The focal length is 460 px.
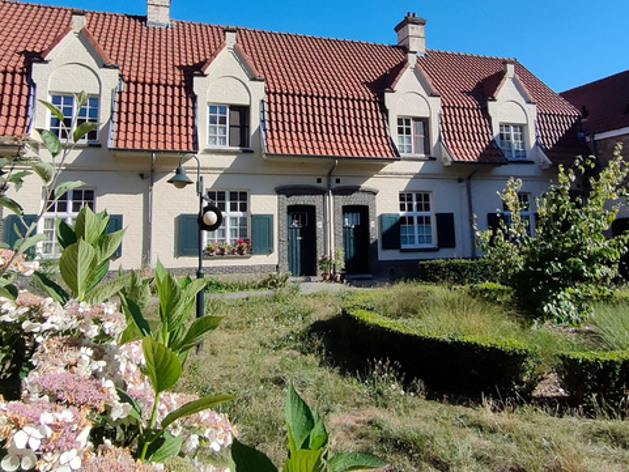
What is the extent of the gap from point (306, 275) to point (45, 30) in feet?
40.0

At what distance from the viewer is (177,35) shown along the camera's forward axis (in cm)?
1647

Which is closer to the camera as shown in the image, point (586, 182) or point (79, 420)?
point (79, 420)

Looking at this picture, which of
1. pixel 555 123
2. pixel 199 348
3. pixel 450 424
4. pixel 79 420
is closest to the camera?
pixel 79 420

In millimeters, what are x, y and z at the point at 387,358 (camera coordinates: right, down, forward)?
(976, 1627, 6336)

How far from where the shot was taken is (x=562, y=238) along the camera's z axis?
6.97m

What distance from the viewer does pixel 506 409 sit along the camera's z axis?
501cm

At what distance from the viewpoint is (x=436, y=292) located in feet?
28.2

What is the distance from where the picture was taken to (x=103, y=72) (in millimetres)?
13511

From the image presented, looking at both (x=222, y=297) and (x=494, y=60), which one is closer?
(x=222, y=297)

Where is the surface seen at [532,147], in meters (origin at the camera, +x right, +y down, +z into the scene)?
(8.80, -3.65, 18.47)

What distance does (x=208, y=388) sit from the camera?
5.25m

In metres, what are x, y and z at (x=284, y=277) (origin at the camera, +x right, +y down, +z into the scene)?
(-0.93, 1.22, 13.91)

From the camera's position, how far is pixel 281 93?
50.7ft

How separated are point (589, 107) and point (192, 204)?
1942 centimetres

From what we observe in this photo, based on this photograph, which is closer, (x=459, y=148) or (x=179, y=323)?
(x=179, y=323)

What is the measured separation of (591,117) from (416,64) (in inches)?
382

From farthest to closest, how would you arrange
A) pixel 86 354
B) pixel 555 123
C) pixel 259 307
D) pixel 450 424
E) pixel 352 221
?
1. pixel 555 123
2. pixel 352 221
3. pixel 259 307
4. pixel 450 424
5. pixel 86 354

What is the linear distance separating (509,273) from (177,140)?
33.5ft

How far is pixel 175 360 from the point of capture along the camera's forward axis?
1.48 metres

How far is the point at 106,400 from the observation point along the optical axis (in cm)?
150

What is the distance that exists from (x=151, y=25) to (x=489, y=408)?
1708 cm

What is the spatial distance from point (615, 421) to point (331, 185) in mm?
11798
